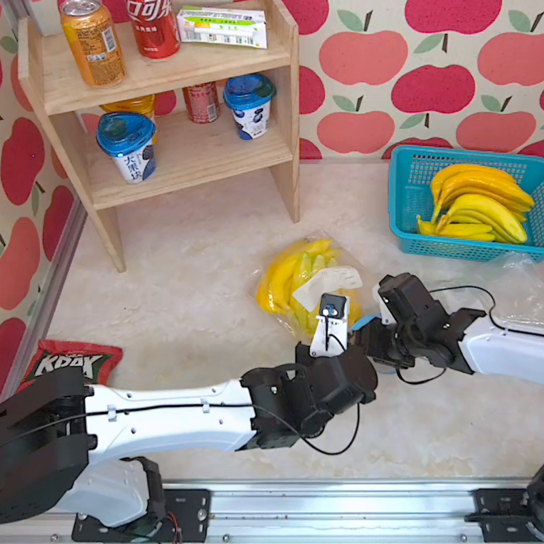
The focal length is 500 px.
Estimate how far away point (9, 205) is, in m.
0.940
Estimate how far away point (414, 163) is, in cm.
113.6
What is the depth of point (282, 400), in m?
0.583
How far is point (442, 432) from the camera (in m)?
0.841
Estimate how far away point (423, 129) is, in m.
1.203
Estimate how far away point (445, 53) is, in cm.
105.7
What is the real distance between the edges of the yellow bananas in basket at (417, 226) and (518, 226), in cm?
20.0
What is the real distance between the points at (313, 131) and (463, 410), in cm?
68.5
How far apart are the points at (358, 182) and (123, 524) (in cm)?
82.9
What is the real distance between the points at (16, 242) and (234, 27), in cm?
57.6
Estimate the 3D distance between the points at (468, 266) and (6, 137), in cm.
92.6
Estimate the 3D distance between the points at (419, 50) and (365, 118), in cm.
20.3
